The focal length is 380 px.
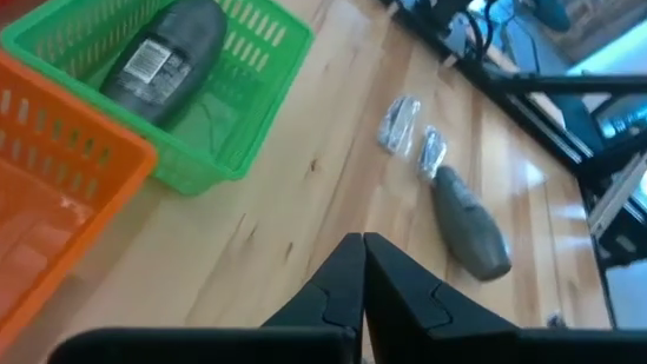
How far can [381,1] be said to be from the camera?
0.50m

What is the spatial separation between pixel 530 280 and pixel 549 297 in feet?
0.10

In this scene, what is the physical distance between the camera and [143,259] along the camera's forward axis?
7.80 inches

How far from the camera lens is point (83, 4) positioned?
0.616ft

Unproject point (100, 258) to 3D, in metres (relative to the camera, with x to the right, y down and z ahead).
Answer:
(-0.109, 0.038, 0.188)

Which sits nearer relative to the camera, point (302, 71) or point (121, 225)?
point (121, 225)

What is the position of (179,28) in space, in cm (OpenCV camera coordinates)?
(-8.5, -9.0, 22.6)

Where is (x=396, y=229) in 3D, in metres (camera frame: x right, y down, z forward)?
(0.061, 0.039, 0.315)

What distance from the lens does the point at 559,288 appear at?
0.42 metres

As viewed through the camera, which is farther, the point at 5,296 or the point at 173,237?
the point at 173,237

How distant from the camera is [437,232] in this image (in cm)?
34.3

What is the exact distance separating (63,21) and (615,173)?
70.0cm

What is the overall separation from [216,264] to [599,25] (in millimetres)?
4378

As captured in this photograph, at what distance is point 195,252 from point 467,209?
227mm

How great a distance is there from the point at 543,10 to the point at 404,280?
3499 mm

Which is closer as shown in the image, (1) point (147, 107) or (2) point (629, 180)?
(1) point (147, 107)

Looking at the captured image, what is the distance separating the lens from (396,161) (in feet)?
1.18

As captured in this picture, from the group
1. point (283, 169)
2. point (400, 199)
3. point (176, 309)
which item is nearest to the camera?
point (176, 309)

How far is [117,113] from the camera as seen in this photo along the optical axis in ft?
0.54

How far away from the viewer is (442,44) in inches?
20.09

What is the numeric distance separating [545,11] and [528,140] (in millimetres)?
2947

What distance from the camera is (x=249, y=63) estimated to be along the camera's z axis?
11.60 inches

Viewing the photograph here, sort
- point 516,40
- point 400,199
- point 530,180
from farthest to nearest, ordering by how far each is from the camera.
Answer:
point 516,40
point 530,180
point 400,199
